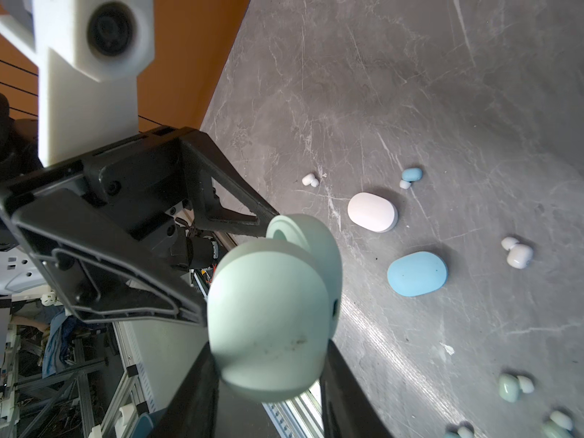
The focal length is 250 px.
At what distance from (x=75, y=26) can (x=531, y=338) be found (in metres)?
0.38

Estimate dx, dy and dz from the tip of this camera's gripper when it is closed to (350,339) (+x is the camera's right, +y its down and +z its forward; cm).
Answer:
(8.5, 10.3, 24.6)

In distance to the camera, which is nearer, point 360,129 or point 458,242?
point 458,242

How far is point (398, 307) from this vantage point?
1.026 ft

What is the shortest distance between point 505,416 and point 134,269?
34.3cm

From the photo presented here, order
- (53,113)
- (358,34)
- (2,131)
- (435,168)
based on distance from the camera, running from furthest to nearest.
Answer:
1. (358,34)
2. (435,168)
3. (2,131)
4. (53,113)

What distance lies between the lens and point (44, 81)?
8.7 cm

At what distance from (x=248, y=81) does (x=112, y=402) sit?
3.122ft

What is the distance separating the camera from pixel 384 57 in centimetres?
35.1

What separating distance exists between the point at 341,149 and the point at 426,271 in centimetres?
19.3

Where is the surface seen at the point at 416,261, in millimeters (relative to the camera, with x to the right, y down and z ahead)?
(134, 43, 283)

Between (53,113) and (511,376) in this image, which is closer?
(53,113)

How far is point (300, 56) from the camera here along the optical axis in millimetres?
440

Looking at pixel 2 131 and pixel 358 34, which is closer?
pixel 2 131

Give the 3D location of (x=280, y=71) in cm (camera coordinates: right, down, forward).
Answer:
(-2.4, -26.4, 46.6)

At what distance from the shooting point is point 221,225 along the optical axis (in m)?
0.17

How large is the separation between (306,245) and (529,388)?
0.29 m

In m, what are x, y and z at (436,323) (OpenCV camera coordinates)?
(0.158, 0.107, 0.290)

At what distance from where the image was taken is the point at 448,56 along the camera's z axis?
306 millimetres

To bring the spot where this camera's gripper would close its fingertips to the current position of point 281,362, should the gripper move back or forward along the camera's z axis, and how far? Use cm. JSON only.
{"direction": "back", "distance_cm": 1.7}

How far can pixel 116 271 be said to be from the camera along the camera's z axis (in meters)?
0.10

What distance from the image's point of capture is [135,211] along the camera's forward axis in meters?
0.14

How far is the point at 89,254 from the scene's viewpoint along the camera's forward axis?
95mm

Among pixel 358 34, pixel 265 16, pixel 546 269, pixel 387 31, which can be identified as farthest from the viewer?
pixel 265 16

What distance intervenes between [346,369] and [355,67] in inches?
15.69

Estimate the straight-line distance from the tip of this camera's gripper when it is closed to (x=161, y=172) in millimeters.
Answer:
113

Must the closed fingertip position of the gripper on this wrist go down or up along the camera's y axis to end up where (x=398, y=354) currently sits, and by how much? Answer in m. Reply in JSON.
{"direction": "down", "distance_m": 0.102}
